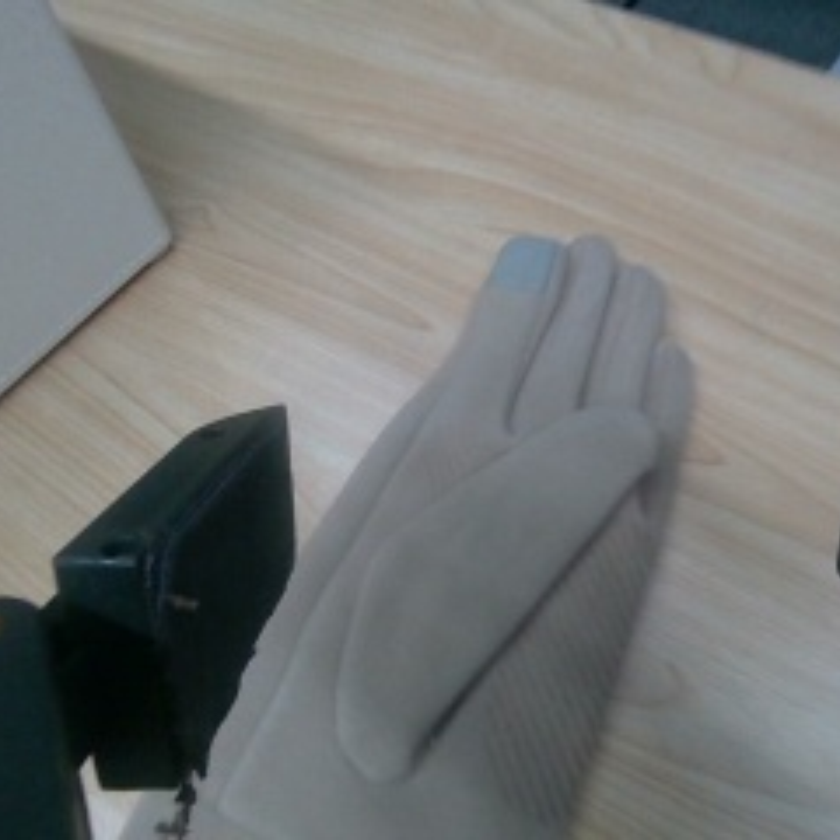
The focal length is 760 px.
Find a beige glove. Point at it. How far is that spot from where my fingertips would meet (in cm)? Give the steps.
Where the fingertips would meet: at (552, 463), depth ≈ 11.2 cm
Beige glove: at (414, 726), depth ≈ 18.1 cm
Forward = object depth - fingertip depth = 18.1 - 11.2 = 6.9 cm
Right of the fingertips ≈ -2.7 cm
Down from the fingertips ≈ 6.7 cm
Total distance = √(forward² + right² + down²) = √(6.9² + (-2.7)² + 6.7²) = 10.0 cm
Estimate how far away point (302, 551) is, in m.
0.206
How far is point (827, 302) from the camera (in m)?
0.246
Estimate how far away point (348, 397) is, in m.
0.231
